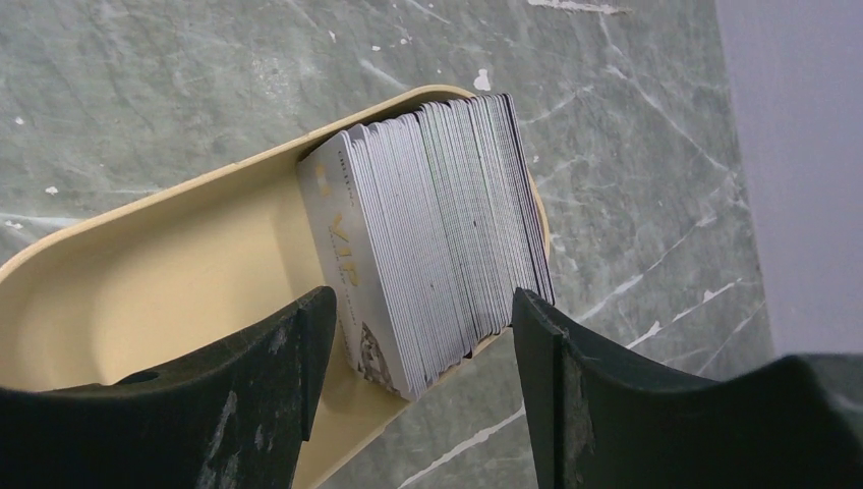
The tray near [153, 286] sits 15.3 cm from the camera.
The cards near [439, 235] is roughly 8.9 cm across.
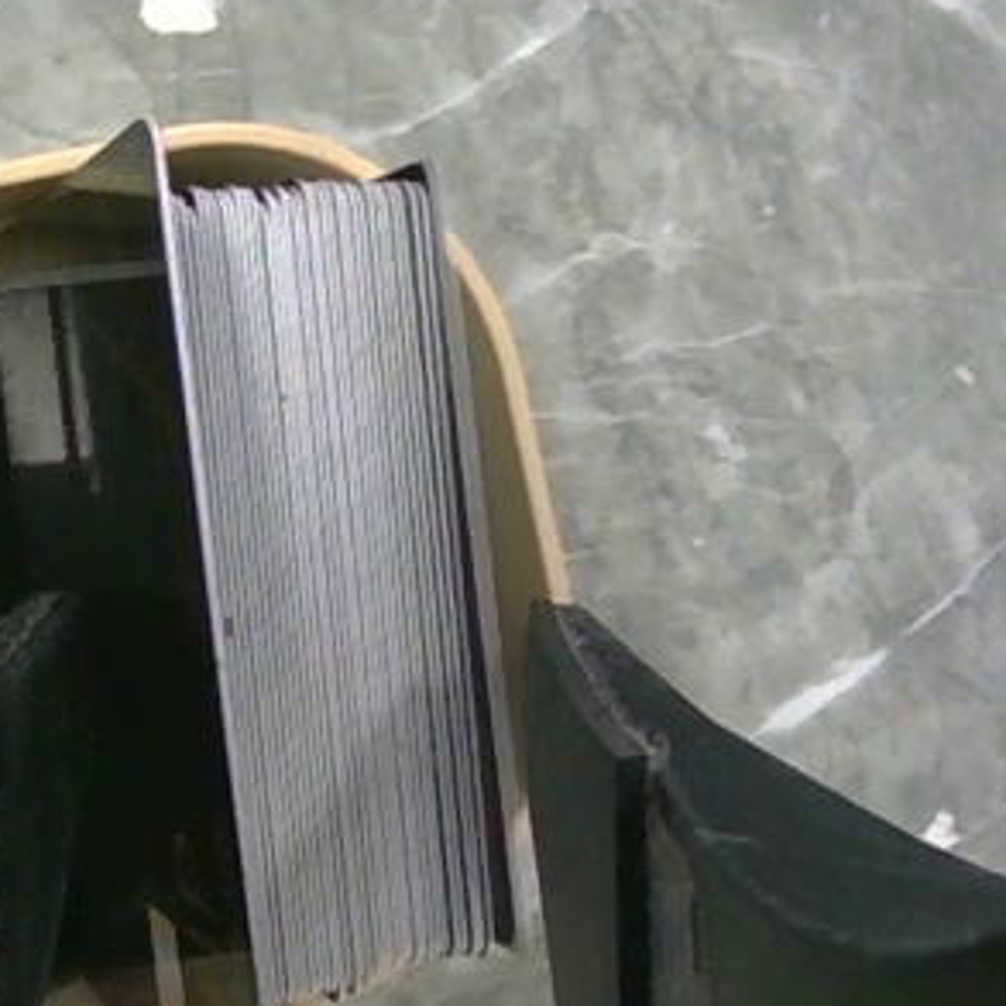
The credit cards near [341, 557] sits 15.5 cm from the camera.
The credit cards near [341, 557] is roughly 2.9 cm across.
